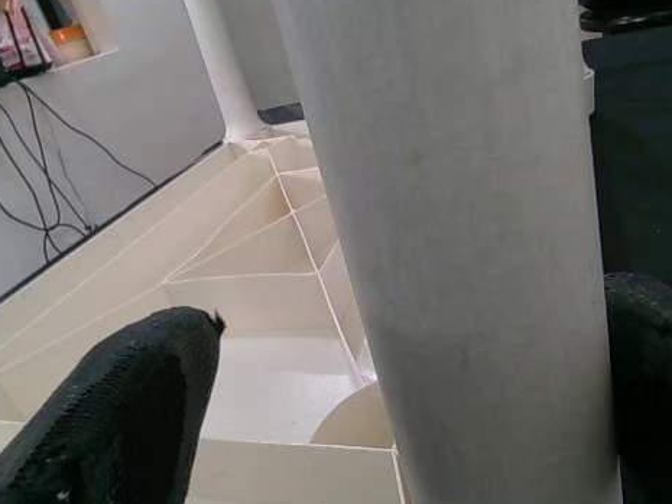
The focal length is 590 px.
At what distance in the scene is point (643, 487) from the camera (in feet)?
0.256

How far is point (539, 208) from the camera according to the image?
0.066 meters

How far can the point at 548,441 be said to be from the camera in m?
0.075

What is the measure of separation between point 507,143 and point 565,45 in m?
0.013

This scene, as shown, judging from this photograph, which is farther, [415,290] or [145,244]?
[145,244]

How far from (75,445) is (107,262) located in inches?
13.24

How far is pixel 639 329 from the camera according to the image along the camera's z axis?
0.075 m

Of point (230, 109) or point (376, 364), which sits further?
point (230, 109)

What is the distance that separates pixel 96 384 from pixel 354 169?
3.9 cm

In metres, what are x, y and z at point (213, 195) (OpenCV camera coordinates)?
(-0.096, -0.044, 0.463)

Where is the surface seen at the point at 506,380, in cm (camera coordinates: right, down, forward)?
(2.1, 1.6, 7.1)

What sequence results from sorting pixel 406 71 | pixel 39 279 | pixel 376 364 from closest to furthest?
pixel 406 71 < pixel 376 364 < pixel 39 279

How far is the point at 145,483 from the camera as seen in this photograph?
7.1 cm

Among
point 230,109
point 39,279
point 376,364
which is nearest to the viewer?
point 376,364

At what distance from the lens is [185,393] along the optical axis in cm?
8.4

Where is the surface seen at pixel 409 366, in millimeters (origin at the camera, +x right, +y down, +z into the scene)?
(10, 15, 76)

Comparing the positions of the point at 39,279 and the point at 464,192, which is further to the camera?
the point at 39,279

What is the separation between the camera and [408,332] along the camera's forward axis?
7.4 cm

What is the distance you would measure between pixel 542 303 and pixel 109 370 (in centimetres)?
5.3

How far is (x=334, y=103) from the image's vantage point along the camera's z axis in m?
0.067

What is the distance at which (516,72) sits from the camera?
0.201 ft
